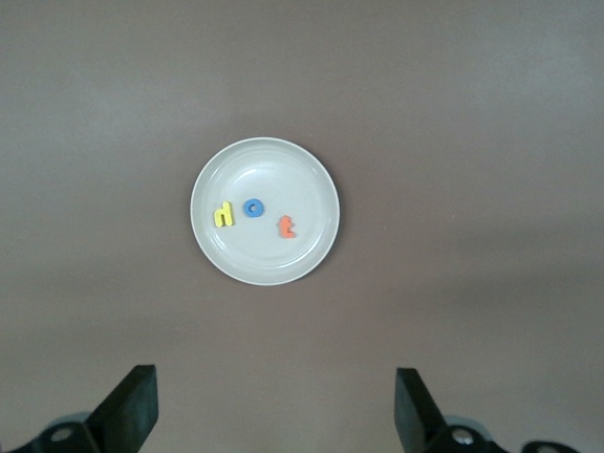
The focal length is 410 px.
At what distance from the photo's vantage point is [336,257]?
22.36 inches

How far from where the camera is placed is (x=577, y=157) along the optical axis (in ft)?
1.722

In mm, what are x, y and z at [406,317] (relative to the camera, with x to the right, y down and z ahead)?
(149, 130, 577)

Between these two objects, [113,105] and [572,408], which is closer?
[113,105]

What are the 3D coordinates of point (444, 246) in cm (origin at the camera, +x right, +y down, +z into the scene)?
(19.6, 2.8, 55.6)

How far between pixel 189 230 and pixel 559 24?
550 millimetres

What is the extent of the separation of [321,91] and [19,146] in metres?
0.427

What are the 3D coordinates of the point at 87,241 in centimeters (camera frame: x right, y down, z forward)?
(-31.0, 2.2, 58.6)

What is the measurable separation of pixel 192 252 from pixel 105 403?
0.469 metres

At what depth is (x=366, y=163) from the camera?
1.781ft

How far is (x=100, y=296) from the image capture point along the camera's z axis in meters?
0.601

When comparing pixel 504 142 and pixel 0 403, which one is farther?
pixel 0 403

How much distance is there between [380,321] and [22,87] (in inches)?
23.27

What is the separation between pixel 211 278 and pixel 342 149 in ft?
0.851

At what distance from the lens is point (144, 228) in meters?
0.578

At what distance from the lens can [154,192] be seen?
0.567 metres

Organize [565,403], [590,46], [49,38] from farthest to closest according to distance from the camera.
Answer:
1. [565,403]
2. [49,38]
3. [590,46]

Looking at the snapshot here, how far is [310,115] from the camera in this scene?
536 millimetres

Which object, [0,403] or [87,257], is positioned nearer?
[87,257]

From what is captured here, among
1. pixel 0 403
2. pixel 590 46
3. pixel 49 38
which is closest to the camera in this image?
pixel 590 46

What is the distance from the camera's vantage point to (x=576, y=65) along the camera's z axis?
506 mm

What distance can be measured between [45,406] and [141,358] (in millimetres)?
184

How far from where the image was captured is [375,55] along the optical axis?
518 mm
